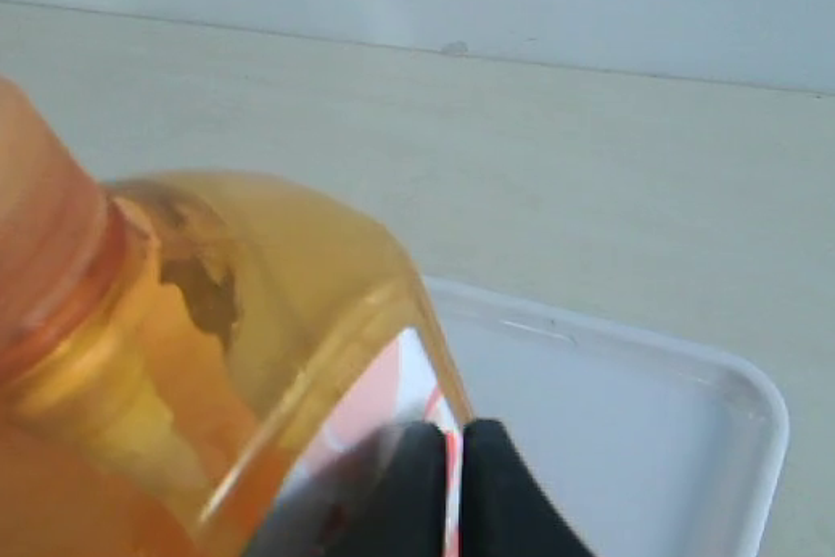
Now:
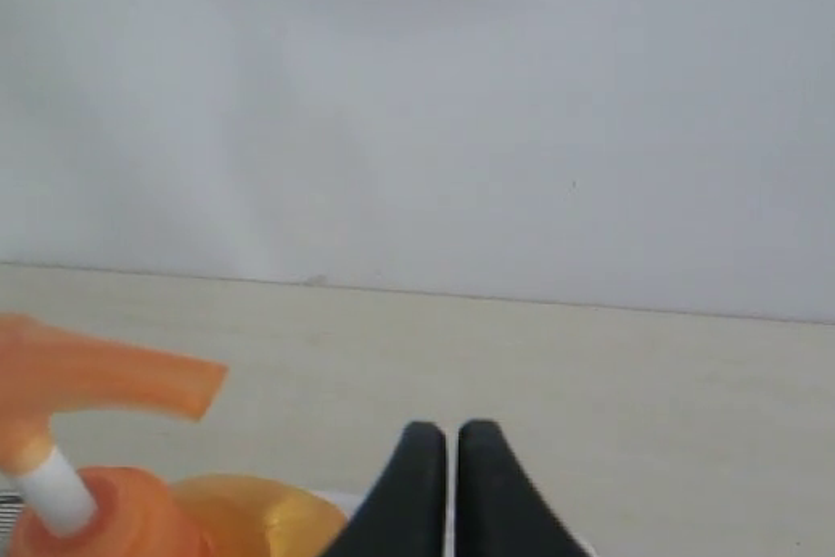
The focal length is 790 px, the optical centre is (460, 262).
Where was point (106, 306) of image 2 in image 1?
[234, 67]
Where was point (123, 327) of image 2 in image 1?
[247, 89]
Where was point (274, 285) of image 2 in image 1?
[410, 53]
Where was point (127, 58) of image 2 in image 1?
out of view
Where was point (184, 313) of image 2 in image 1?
[311, 78]
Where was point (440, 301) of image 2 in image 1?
[603, 78]
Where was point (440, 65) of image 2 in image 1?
out of view
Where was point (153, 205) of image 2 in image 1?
out of view
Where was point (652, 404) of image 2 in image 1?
out of view
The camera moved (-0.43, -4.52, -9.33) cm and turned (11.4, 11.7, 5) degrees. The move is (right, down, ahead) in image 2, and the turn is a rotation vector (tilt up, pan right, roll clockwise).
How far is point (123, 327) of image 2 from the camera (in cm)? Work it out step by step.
In image 1: (247, 89)
Lens distortion: small
Corrected for the turn = (247, 89) rotated by (-11.4, -11.7, -5) degrees = (59, 269)
Shift in x = 59 − 123 = -64 px
Pixels from centre = 59 − 460 = -401 px
Depth = (focal length × move right − pixels from centre × move ahead) / shift = (790 × (-0.43) − (-401) × (-9.33)) / (-64) = (-339.7 − 3741.33) / (-64) = -4081.03 / (-64) = 63.8 cm
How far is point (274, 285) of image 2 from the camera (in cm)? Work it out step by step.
In image 1: (410, 53)
Lens distortion: small
Corrected for the turn = (410, 53) rotated by (-11.4, -11.7, -5) degrees = (236, 223)
Shift in y = 223 − 285 = -62 px
Pixels from centre = 223 − 262 = -39 px
Depth = (focal length × move down − pixels from centre × move ahead) / shift = (790 × (-4.52) − (-39) × (-9.33)) / (-62) = (-3570.8 − 363.87) / (-62) = -3934.67 / (-62) = 63.5 cm
